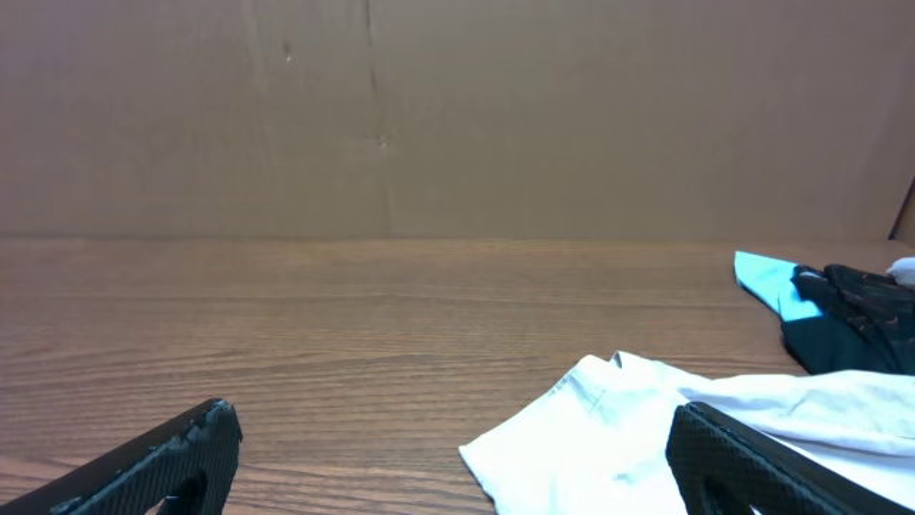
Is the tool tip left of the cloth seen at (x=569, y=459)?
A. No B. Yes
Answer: B
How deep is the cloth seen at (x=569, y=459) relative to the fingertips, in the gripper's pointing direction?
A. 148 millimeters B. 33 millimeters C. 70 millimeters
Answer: A
